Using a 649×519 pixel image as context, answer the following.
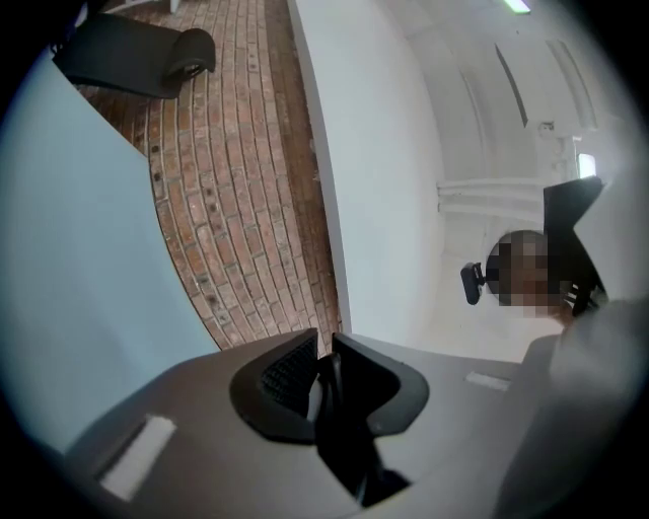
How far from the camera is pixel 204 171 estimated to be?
0.432 m

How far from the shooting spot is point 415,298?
1.324 m

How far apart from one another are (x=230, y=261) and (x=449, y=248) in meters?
2.112

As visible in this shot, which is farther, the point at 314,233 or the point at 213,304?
the point at 314,233

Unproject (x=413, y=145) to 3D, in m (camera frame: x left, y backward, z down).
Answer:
(-0.650, -0.884, -0.824)

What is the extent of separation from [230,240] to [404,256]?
1.052m

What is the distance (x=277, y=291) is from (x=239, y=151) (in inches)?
24.56

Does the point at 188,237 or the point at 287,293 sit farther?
the point at 287,293

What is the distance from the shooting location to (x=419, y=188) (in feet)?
3.320

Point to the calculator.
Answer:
[345, 437]

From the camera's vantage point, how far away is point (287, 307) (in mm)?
749

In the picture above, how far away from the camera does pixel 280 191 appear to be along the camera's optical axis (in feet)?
2.017

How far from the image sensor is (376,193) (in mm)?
740

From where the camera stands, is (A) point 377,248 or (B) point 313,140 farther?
(A) point 377,248

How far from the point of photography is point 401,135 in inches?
30.87

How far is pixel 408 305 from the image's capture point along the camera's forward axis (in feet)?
4.116

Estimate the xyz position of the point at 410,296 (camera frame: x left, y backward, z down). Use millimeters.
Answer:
(-761, -1239, 345)

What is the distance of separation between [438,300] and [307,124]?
240.5cm
